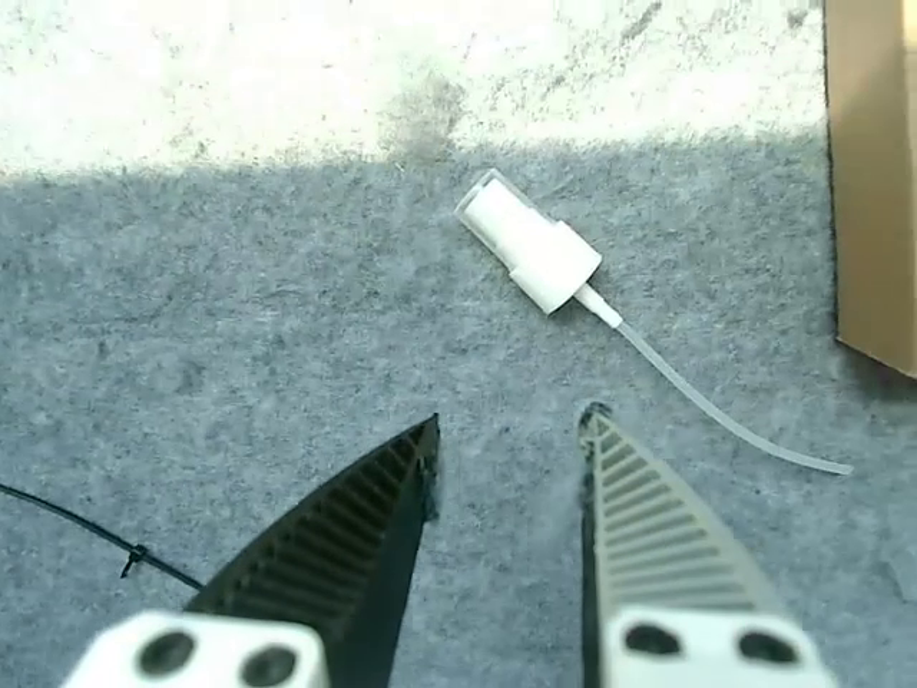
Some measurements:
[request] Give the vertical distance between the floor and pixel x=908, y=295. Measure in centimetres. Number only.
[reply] 3.1
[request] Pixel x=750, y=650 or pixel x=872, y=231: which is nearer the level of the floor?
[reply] pixel x=872, y=231
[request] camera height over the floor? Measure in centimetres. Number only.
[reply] 19.9
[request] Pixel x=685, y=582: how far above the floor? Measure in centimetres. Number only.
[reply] 12.1
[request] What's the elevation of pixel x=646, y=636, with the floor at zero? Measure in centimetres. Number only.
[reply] 13.2
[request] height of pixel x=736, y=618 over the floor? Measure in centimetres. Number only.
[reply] 12.9
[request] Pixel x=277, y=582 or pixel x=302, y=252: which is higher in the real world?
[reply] pixel x=277, y=582
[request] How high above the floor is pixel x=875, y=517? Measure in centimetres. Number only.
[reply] 0.0
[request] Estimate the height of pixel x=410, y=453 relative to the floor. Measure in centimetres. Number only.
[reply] 8.3
